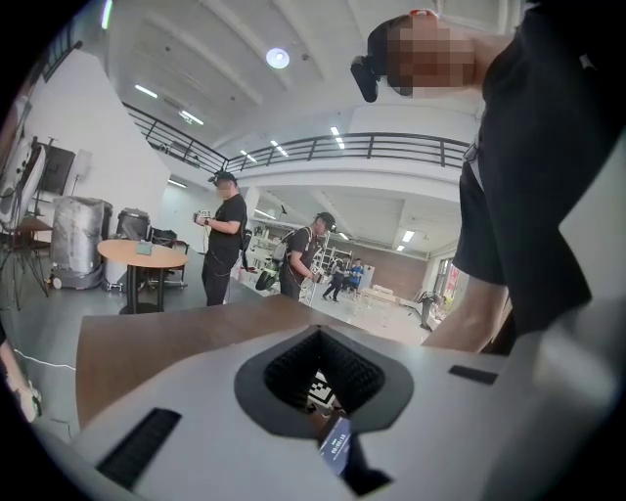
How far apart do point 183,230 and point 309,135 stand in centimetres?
586.9

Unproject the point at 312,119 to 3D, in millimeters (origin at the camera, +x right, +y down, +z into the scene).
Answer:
(-98, -4535, 4097)

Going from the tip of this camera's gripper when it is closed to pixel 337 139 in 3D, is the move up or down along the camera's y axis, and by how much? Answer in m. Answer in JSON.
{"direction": "up", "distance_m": 2.383}

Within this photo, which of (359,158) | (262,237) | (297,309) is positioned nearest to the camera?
(297,309)

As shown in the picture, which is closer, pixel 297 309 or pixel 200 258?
pixel 297 309

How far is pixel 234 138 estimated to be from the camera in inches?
186.76

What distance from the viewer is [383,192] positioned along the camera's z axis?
2.003 m

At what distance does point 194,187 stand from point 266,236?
4.040 metres

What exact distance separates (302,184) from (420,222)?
295.6 centimetres

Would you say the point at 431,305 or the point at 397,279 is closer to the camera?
the point at 431,305

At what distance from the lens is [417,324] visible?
400.2cm

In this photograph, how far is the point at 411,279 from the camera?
491.1cm

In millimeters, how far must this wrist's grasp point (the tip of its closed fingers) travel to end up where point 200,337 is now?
590

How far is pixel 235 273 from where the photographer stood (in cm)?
338.3

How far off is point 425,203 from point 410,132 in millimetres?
1532

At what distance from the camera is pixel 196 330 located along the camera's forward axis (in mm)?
439

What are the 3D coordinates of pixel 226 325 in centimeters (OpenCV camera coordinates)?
(-38.8, 32.4, 55.0)

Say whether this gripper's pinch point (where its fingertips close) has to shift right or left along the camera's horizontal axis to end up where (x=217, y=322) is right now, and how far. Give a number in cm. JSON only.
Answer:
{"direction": "left", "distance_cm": 43.8}

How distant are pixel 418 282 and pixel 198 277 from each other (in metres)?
6.712

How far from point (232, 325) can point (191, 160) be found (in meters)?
5.983

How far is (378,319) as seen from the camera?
3.891 m

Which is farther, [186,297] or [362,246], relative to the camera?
[362,246]

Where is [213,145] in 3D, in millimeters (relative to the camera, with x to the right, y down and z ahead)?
(-4811, -5037, 5289)

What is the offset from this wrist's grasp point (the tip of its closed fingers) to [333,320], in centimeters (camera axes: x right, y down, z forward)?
(11.2, 41.7, 83.7)

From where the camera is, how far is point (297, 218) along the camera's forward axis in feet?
17.997

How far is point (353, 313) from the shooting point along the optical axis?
3.956m

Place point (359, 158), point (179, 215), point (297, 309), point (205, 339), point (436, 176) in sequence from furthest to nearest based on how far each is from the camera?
1. point (179, 215)
2. point (359, 158)
3. point (436, 176)
4. point (297, 309)
5. point (205, 339)
